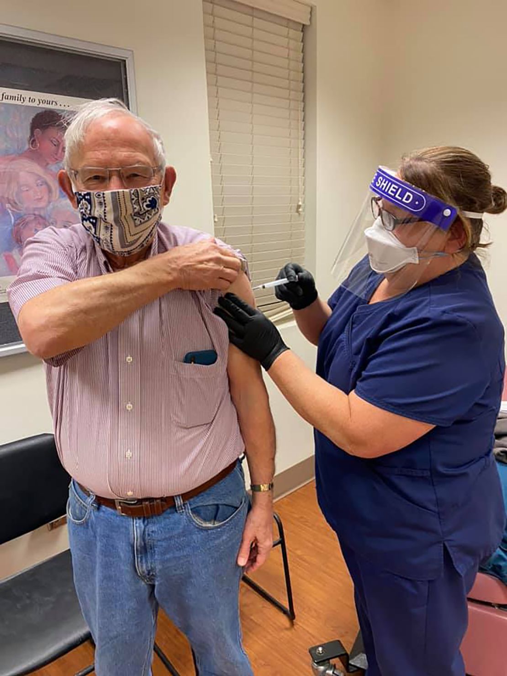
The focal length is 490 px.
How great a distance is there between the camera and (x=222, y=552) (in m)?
1.03

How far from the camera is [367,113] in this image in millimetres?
2961

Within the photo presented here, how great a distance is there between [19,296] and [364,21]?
277 centimetres

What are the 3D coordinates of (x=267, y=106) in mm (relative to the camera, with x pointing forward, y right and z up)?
(2520, 75, 1203)

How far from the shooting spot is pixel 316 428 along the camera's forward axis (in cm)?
122

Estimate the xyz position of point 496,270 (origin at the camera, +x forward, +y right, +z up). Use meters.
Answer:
(2.85, 1.43, 0.40)

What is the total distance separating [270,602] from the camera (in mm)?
2035

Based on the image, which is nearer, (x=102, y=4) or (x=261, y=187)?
(x=102, y=4)

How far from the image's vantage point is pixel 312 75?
8.52 ft

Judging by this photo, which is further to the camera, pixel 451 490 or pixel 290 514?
pixel 290 514

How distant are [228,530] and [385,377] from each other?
18.6 inches

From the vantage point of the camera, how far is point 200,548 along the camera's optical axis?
1.00 m

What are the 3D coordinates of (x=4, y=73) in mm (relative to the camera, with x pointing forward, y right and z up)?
(1465, -752, 797)

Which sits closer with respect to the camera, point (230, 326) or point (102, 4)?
point (230, 326)

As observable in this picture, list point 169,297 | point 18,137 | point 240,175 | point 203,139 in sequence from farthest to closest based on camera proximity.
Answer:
point 240,175 → point 203,139 → point 18,137 → point 169,297

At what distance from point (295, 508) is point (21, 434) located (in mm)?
1565

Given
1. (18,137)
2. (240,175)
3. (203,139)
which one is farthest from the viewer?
(240,175)

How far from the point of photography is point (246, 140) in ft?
8.10

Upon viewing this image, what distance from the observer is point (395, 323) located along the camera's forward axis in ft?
3.63

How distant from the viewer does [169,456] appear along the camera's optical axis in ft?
3.16

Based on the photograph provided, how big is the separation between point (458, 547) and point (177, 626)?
26.8 inches

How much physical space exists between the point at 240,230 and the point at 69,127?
1634 mm

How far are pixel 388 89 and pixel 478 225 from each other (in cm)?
237
